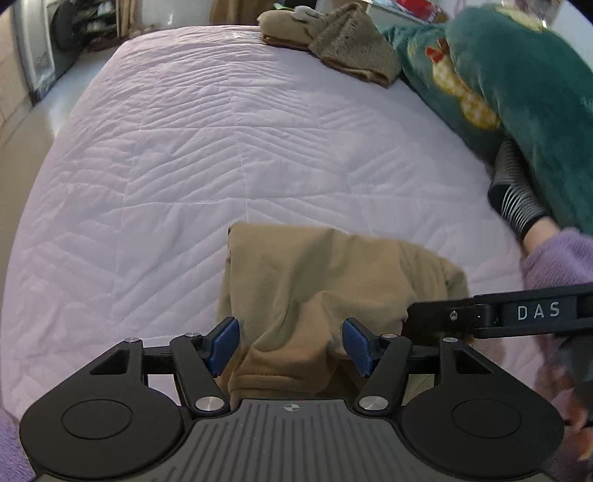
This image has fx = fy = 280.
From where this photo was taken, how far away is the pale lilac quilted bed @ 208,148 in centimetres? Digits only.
30.6

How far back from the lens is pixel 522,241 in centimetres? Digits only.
36.3

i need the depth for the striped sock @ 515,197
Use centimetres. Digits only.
36.1

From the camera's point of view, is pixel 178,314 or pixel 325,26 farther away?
pixel 325,26

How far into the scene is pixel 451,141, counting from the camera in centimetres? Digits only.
47.1

